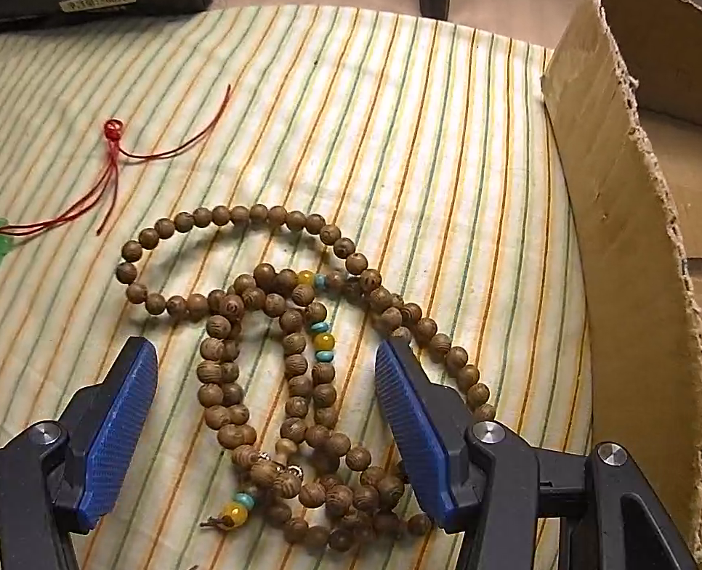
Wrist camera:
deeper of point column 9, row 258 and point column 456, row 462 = point column 9, row 258
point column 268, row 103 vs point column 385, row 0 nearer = point column 268, row 103
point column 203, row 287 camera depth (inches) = 5
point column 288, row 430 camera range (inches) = 5
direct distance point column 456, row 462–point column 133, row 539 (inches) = 4
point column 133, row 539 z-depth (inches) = 4
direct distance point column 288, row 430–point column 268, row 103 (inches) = 5
